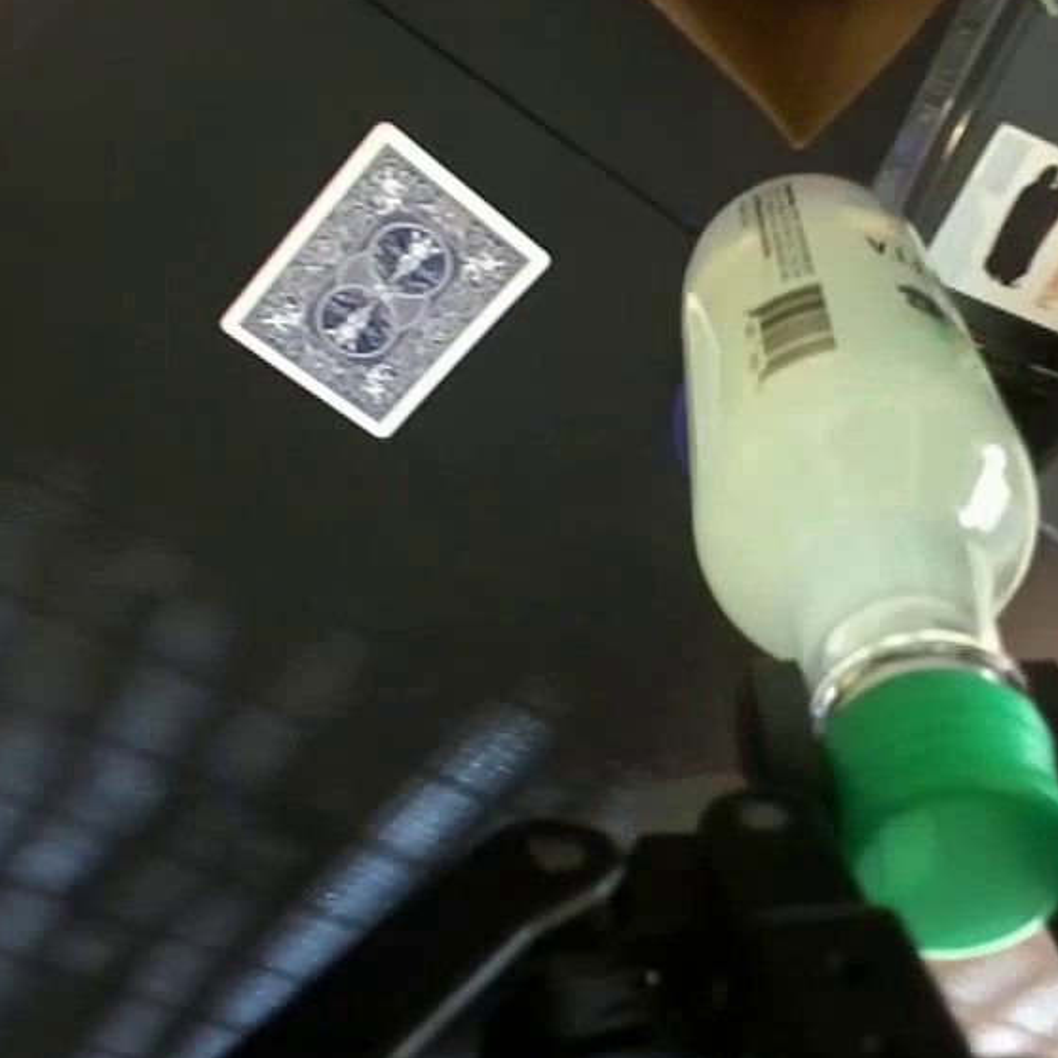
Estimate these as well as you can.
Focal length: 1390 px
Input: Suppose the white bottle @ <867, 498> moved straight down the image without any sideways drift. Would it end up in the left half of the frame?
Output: No.
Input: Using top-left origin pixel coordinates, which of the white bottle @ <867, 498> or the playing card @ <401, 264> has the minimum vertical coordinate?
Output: The playing card.
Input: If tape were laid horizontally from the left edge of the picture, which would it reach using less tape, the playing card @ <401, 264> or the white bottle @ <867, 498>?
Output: The playing card.
